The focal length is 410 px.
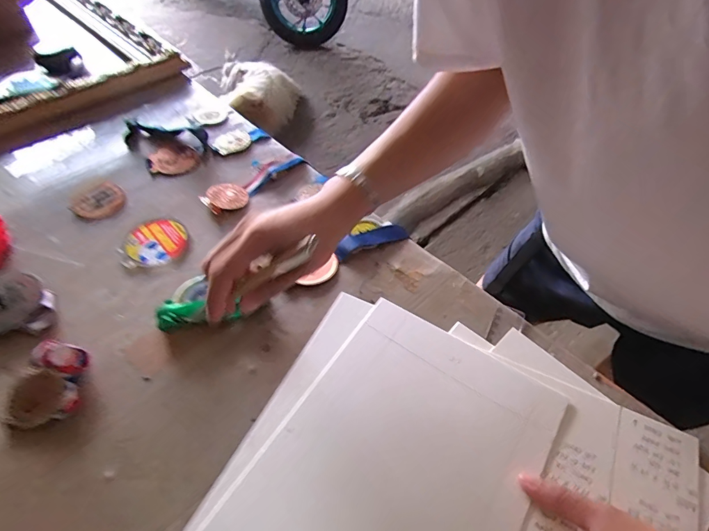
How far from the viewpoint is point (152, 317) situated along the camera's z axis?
0.444 meters

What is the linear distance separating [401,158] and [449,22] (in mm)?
117

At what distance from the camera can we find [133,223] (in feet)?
1.725

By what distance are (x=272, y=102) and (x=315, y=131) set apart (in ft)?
0.751

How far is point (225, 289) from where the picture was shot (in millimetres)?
338

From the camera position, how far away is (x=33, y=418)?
14.41 inches

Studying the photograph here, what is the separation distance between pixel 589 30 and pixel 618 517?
1.042ft

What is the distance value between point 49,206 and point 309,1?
244.2 cm

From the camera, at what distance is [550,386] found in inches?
14.89

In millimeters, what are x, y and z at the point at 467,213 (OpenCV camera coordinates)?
(450, -207, 1612)

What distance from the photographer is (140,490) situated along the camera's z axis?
1.099 ft

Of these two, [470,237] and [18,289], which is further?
[470,237]

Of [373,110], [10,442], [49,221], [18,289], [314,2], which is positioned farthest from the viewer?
[314,2]

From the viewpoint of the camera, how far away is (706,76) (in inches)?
7.31

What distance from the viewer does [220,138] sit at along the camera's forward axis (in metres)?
0.632

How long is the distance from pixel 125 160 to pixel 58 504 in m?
0.445

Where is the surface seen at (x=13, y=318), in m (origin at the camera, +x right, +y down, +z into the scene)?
(-0.345, 0.054, 0.430)

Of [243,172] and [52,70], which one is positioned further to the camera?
[52,70]

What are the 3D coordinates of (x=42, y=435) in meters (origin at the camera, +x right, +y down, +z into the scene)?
(-0.264, 0.144, 0.358)

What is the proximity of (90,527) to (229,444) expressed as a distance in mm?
110

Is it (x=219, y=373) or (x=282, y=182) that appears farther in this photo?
(x=282, y=182)

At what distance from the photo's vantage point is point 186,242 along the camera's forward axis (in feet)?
1.652

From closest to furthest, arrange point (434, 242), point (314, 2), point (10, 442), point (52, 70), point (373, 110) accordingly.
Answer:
1. point (10, 442)
2. point (52, 70)
3. point (434, 242)
4. point (373, 110)
5. point (314, 2)
